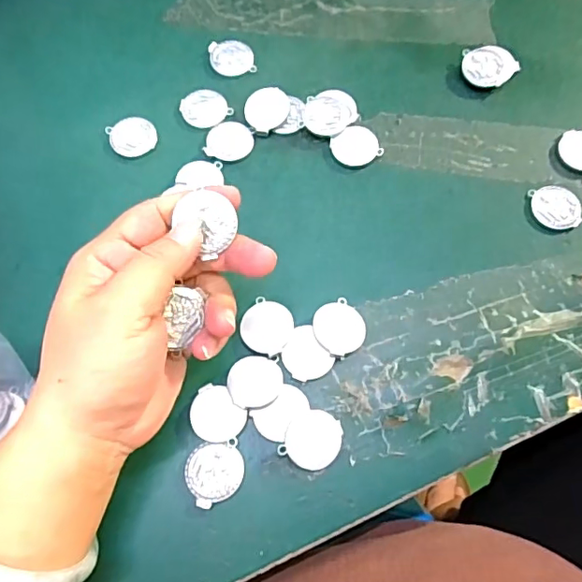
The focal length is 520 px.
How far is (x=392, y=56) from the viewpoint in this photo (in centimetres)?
36.6

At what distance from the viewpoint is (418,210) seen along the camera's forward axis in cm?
32.5

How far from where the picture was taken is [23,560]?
0.198 m

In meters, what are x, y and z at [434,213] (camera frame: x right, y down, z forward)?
(0.089, -0.048, 0.324)

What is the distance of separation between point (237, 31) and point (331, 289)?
0.204 meters

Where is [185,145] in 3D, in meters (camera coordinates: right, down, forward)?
(-0.068, -0.094, 0.336)

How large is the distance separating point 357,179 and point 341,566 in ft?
0.760

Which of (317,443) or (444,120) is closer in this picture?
(317,443)

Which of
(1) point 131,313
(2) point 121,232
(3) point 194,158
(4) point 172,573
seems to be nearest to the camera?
(1) point 131,313

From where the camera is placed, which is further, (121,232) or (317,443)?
(317,443)

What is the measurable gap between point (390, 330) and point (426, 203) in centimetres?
8.7

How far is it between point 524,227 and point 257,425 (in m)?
0.200

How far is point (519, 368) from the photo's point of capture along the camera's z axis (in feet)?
0.950

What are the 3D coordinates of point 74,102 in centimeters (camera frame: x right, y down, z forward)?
(-14.6, -12.7, 35.0)

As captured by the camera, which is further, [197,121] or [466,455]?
[197,121]

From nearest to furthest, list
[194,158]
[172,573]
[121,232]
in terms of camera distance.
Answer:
[121,232] < [172,573] < [194,158]

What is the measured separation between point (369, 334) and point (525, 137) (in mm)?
173

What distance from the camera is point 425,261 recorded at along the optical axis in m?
0.312

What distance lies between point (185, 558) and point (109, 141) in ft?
0.820

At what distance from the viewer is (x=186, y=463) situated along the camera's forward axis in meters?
0.268

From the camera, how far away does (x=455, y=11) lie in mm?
378

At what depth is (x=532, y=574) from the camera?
0.269 m

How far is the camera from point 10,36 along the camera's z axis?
371 millimetres
